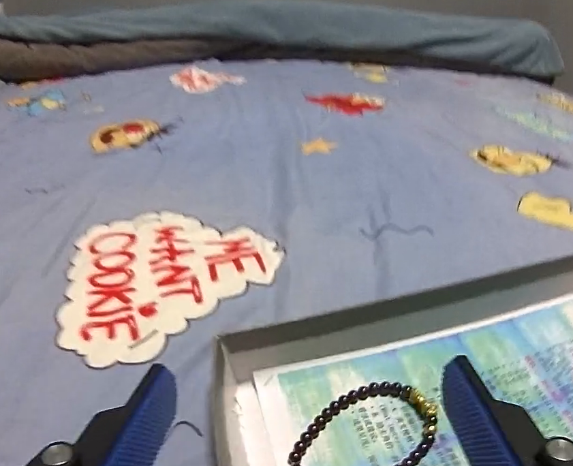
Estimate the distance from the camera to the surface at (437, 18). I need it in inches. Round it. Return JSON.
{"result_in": 40}
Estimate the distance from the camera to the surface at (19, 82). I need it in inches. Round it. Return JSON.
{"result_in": 33}
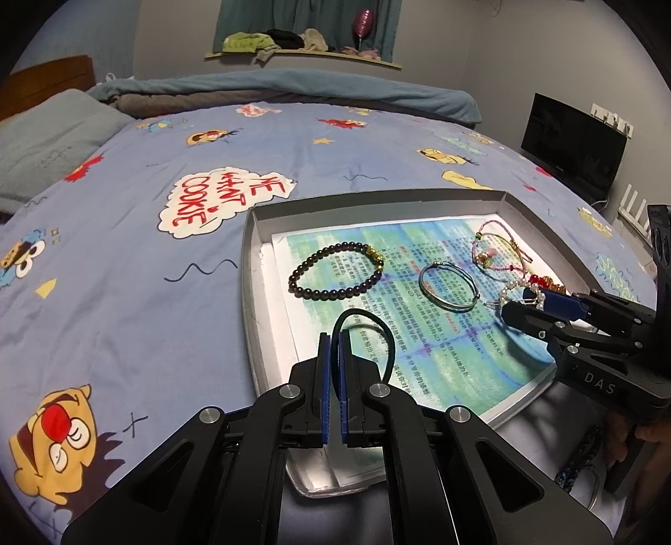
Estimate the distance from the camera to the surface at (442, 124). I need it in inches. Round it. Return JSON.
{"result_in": 33}
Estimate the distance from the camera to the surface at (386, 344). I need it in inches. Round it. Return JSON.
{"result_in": 6}
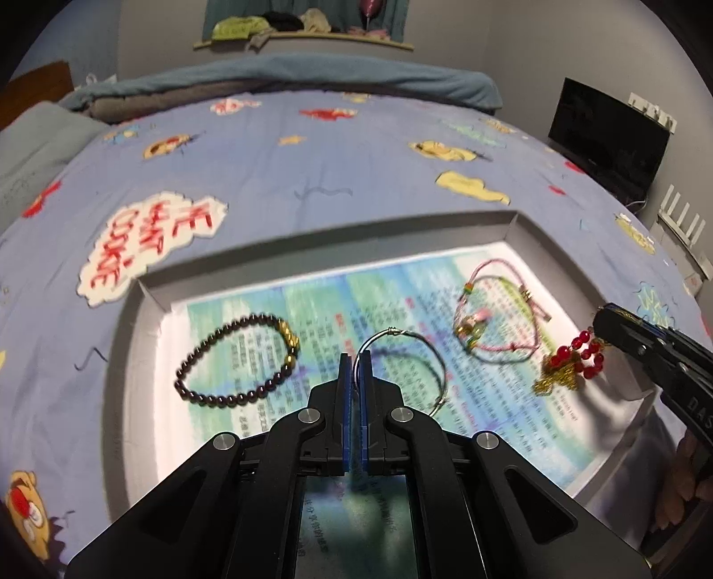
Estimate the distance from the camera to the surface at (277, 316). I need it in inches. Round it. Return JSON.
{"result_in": 6}
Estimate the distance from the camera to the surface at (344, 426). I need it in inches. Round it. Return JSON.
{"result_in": 3}
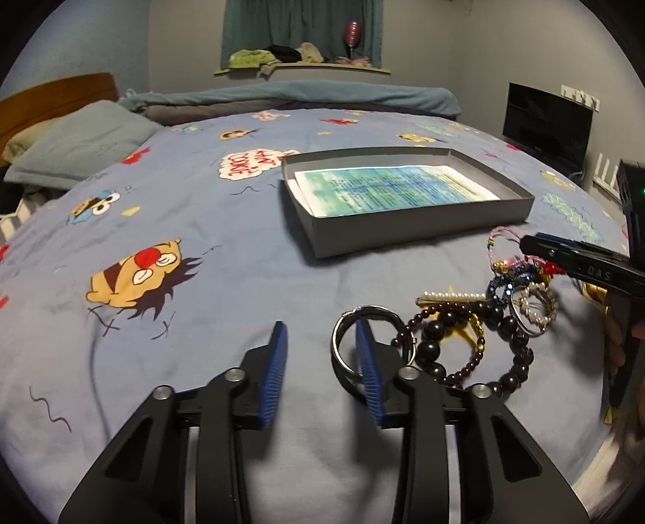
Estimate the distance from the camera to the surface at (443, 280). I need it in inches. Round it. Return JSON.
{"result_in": 7}
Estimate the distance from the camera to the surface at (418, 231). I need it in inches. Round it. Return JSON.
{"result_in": 8}
